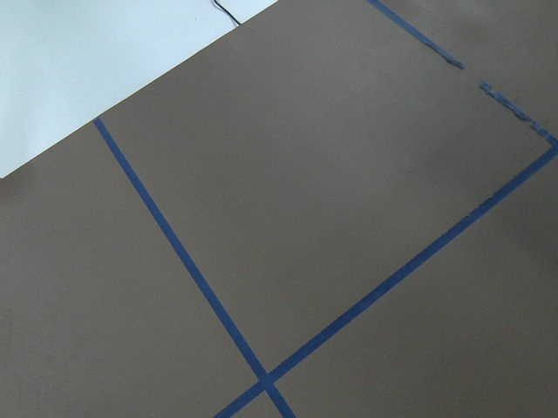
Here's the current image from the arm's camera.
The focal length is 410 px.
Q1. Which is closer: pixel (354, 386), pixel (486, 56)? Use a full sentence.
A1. Between pixel (354, 386) and pixel (486, 56), the one that comes first in depth is pixel (354, 386).

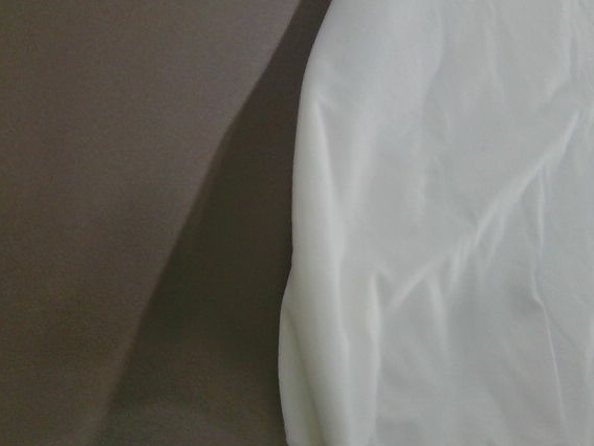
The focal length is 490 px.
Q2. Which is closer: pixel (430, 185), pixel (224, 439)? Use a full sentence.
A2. Between pixel (430, 185) and pixel (224, 439), the one that comes first in depth is pixel (224, 439).

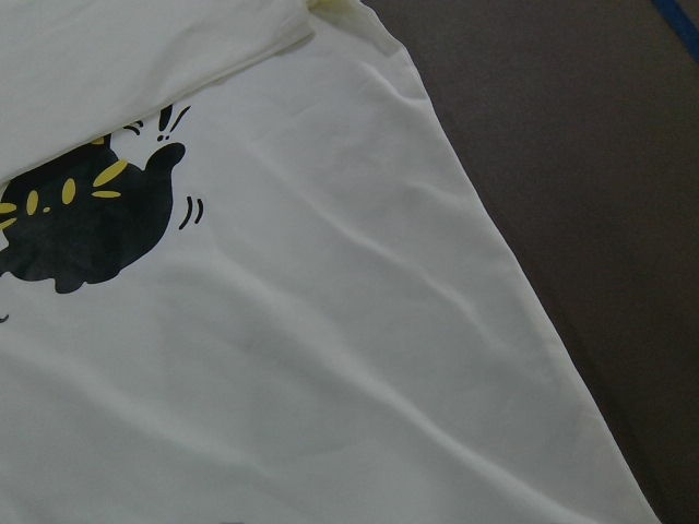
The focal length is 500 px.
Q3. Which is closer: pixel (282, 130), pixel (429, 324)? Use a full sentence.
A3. Between pixel (282, 130) and pixel (429, 324), the one that comes first in depth is pixel (429, 324).

